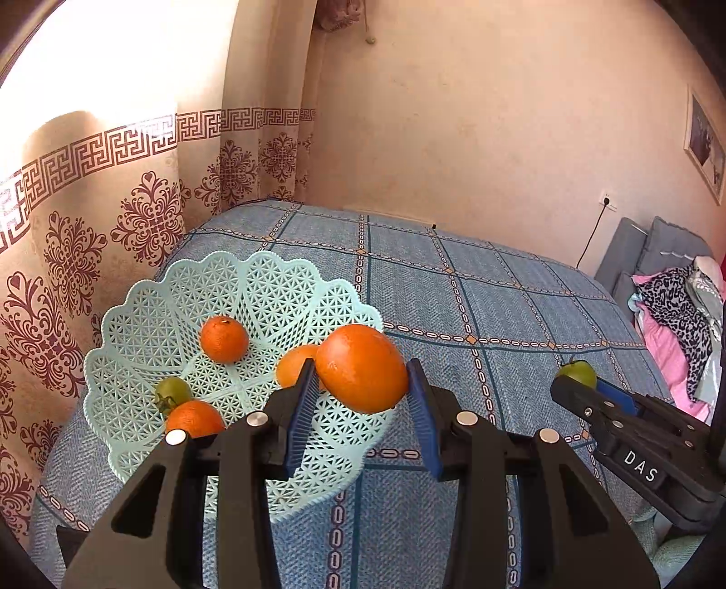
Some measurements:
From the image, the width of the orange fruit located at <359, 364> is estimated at 3.9 centimeters.
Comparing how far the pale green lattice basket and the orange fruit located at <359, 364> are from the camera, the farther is the pale green lattice basket.
